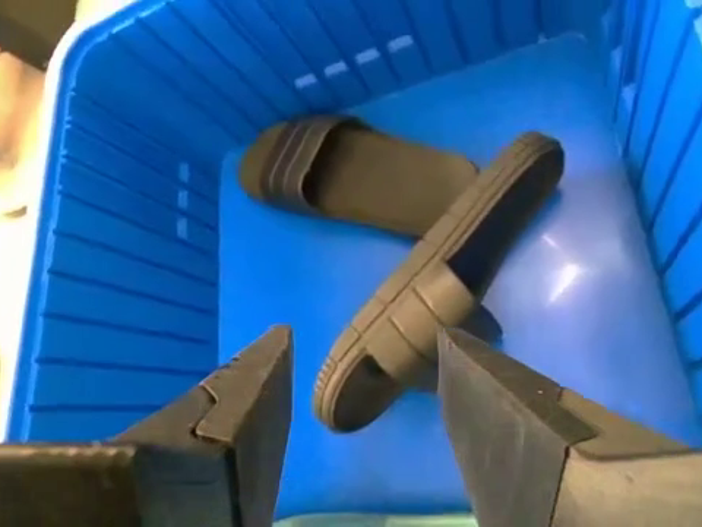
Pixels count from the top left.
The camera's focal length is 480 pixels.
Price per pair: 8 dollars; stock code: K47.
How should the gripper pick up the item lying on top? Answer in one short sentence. Grip it firmly across its strap and lift it straight up.
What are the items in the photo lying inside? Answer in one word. Bin
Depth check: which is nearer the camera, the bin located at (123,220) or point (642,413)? Point (642,413).
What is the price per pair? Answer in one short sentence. The price per pair is 8 dollars.
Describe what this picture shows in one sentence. Brownish slide sandals lie in a blue plastic bin, with the two jaws of a gripper reaching in from the bottom of the view.
